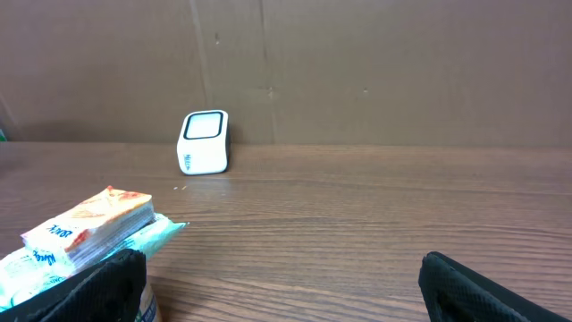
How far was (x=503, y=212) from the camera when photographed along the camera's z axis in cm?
38.9

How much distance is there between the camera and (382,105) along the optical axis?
1.887ft

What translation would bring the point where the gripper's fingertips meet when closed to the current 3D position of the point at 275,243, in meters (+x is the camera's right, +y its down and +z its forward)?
(-0.010, 0.072, 0.274)

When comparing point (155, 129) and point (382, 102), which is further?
point (155, 129)

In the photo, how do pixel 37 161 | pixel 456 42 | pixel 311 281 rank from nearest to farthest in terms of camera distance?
1. pixel 311 281
2. pixel 456 42
3. pixel 37 161

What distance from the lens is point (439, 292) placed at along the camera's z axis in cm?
8.4

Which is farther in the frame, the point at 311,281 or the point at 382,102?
the point at 382,102

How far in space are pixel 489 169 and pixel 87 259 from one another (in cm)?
57.2

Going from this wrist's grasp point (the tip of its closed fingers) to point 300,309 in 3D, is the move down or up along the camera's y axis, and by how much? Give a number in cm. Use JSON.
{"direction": "down", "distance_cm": 11.1}

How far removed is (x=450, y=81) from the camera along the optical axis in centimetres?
53.1

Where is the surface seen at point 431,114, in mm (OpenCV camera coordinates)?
(288, -89, 562)

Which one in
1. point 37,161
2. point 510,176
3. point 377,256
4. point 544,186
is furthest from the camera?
point 37,161

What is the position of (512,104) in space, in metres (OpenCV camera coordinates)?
(0.419, -0.102, 0.524)

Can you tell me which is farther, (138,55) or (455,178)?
(138,55)

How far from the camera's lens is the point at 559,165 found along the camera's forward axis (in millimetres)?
488

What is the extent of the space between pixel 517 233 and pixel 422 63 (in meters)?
0.32

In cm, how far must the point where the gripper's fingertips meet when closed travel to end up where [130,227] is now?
17.4

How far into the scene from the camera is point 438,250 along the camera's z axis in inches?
13.26

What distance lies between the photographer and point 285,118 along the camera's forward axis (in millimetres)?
631

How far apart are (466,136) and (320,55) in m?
0.33

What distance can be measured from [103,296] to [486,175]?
55.5 cm

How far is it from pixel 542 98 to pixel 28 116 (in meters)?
1.20

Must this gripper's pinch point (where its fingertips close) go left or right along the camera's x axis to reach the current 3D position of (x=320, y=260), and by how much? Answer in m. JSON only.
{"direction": "right", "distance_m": 0.043}

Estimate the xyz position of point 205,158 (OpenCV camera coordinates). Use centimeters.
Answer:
(-14.4, -0.2, 53.5)

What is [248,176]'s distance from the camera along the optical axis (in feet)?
1.74

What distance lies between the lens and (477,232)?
36.0cm

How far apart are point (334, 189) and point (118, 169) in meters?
0.44
